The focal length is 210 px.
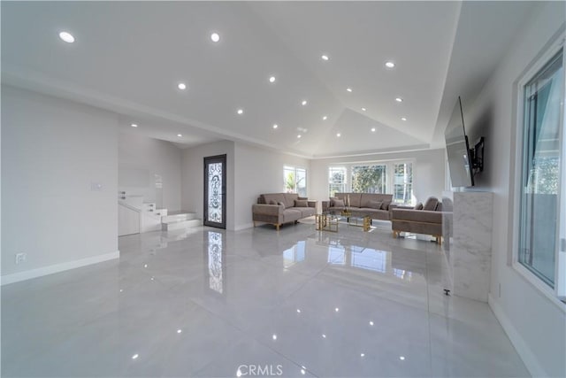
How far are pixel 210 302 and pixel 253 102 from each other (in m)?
3.96

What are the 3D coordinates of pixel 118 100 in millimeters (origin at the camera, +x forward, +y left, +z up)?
(3346, 2601, 1402)

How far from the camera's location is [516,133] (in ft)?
5.93

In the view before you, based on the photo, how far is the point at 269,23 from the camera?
3.10 metres

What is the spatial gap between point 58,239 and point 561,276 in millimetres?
5321

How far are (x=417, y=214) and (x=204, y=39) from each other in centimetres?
511

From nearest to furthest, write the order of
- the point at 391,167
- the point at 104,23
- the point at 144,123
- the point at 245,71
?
1. the point at 104,23
2. the point at 245,71
3. the point at 144,123
4. the point at 391,167

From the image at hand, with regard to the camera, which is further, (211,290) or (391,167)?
(391,167)

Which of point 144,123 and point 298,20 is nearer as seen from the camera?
point 298,20

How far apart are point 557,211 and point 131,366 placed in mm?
2965

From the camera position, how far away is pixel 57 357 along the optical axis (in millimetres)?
1549

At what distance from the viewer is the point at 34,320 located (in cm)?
198

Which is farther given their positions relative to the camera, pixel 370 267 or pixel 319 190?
pixel 319 190

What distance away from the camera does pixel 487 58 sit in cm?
212

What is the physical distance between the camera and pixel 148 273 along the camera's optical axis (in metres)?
3.05

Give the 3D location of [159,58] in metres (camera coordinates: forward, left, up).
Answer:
(3.01, 1.76, 1.85)

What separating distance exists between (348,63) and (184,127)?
11.4 ft

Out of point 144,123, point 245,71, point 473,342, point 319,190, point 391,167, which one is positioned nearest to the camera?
point 473,342

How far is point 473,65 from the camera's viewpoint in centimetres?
226

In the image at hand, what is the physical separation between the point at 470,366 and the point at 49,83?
5.21 meters

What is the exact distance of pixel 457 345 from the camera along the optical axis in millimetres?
1669

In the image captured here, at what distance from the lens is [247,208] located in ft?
21.0

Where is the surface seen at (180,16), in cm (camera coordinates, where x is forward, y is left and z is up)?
(261, 126, 213)
